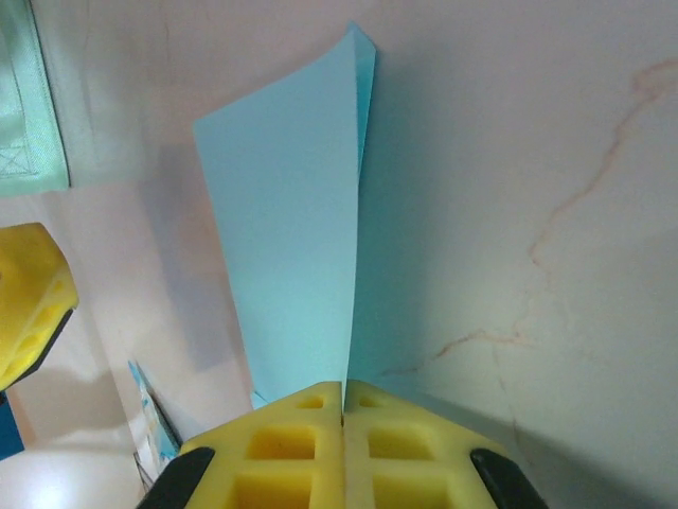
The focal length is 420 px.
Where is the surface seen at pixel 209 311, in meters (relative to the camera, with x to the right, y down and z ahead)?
(-0.062, 0.028, 0.203)

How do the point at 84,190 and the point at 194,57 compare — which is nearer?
the point at 194,57

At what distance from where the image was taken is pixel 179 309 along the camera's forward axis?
243 millimetres

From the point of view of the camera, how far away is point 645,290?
2.27 inches

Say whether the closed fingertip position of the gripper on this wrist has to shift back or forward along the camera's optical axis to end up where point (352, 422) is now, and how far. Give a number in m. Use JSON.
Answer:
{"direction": "back", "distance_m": 0.022}

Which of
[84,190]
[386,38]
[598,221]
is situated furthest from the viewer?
[84,190]

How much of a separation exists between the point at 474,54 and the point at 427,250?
37 millimetres

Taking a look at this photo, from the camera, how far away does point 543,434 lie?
76 mm

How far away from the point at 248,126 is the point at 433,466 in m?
0.104

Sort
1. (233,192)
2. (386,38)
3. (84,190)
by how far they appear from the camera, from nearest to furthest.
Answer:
(386,38), (233,192), (84,190)

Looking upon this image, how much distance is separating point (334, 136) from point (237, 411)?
0.162 meters

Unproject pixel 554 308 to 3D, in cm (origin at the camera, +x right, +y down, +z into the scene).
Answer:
(3.6, 0.9, 6.8)

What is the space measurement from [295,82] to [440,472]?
0.295ft

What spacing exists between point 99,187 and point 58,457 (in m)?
0.486

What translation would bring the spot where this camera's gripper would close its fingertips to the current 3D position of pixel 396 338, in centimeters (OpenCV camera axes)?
(1.3, -1.3, 0.7)

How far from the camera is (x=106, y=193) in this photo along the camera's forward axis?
0.323m

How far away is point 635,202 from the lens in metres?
0.056

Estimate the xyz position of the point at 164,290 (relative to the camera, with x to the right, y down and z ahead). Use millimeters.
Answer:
(-107, 22, 258)

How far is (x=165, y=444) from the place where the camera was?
327mm

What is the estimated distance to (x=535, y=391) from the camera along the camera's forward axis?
0.246 feet

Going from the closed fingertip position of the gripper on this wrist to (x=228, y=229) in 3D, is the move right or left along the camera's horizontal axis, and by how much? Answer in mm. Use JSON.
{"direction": "left", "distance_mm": 42}

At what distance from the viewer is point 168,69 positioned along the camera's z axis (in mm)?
166

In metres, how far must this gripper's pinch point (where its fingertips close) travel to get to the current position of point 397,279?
0.031

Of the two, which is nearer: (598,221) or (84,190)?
(598,221)

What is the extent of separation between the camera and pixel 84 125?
326mm
